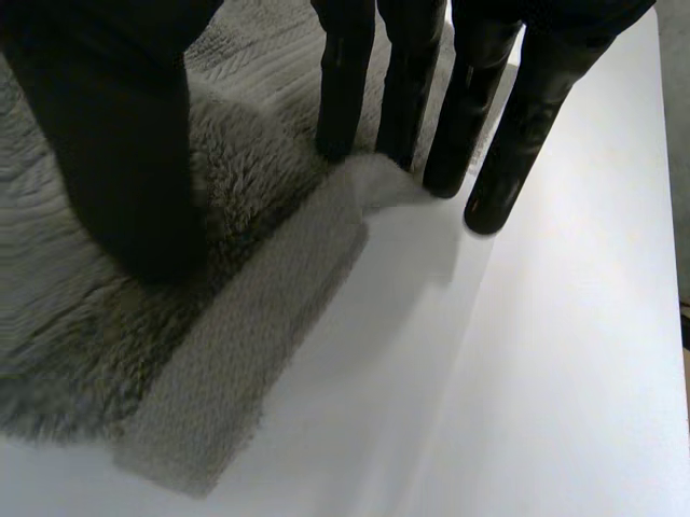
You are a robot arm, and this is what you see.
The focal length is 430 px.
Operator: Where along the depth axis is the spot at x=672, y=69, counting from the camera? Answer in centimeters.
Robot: 60.7 cm.
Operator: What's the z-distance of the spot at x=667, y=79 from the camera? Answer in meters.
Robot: 0.617 m.
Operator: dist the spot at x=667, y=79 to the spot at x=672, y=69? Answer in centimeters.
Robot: 1.4 cm.
